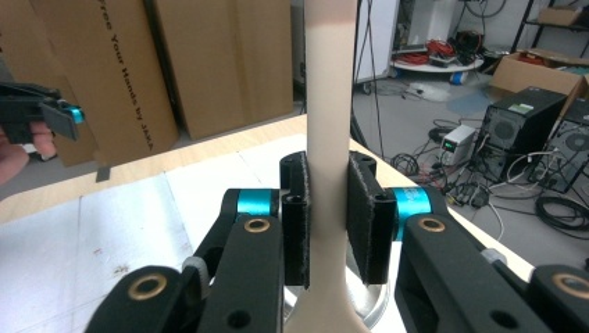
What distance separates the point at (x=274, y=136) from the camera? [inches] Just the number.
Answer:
23.8
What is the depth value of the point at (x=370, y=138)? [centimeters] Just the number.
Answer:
189.1
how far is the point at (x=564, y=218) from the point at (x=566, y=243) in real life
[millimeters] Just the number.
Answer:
147
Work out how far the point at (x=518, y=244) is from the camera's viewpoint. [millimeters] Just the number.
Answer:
1164
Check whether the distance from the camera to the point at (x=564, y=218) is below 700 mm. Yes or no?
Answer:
no
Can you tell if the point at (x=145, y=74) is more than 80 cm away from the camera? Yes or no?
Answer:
yes
